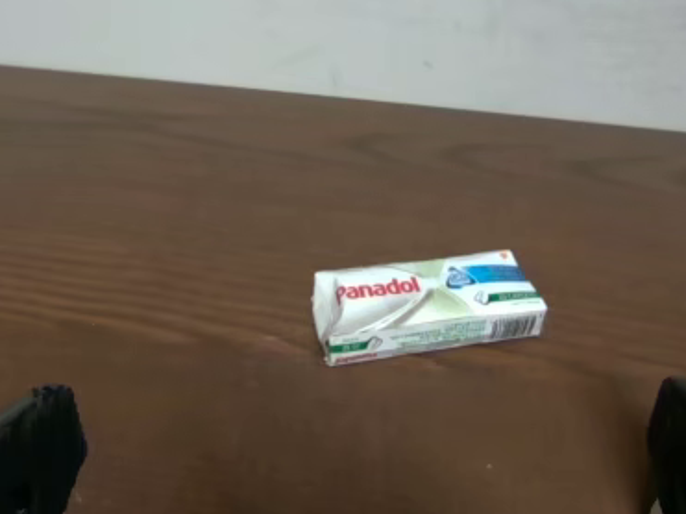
In gripper-forward terms, how far away is the white Panadol box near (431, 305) from the tips? [metres] Digits only. -> 0.191
left or right for the white Panadol box -> right
